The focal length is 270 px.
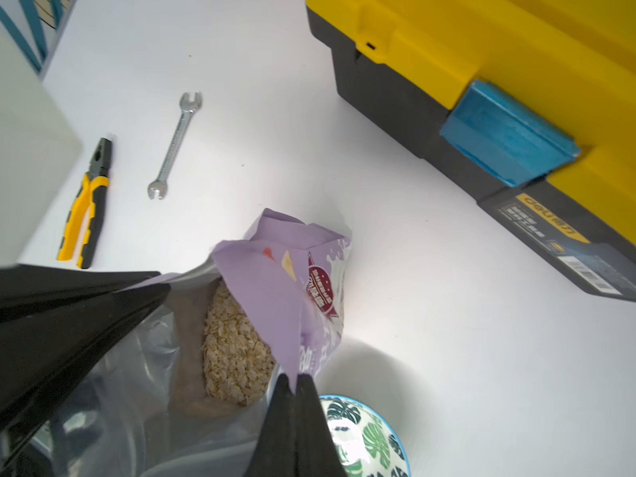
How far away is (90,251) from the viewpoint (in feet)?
1.15

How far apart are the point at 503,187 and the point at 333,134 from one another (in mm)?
183

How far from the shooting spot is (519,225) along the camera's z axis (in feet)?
0.88

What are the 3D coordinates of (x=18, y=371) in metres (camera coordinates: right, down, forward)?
(-0.082, 0.034, 0.066)

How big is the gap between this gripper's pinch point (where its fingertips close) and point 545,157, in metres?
0.18

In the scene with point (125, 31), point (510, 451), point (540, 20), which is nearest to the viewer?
point (540, 20)

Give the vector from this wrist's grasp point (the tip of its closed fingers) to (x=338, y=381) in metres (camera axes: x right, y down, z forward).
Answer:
(0.029, 0.100, 0.210)

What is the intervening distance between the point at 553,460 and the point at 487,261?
0.18 metres

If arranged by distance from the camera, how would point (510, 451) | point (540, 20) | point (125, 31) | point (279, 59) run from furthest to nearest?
point (125, 31)
point (279, 59)
point (510, 451)
point (540, 20)

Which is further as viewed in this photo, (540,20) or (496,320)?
(496,320)

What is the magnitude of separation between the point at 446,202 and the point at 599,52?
7.18 inches

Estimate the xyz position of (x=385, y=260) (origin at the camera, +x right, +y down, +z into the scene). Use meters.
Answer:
(0.074, 0.022, 0.312)

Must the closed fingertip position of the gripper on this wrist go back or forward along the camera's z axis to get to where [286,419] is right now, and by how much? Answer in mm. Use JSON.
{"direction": "back", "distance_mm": 24}

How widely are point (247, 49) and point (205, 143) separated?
134 mm

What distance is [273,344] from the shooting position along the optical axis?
0.288 ft

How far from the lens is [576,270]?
0.26 m

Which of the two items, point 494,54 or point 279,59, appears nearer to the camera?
point 494,54

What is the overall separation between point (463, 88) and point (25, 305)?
8.95 inches

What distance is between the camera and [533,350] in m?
0.29

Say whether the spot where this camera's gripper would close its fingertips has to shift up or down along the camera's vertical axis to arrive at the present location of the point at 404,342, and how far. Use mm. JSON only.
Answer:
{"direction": "down", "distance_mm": 55}

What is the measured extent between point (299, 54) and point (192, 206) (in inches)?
9.20

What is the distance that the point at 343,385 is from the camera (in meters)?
0.30

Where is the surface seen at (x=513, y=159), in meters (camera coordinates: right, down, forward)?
(0.124, -0.048, 0.185)

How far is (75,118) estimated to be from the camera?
1.255 ft

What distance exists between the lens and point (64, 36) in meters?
0.40

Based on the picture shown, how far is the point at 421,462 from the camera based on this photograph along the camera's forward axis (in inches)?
11.39
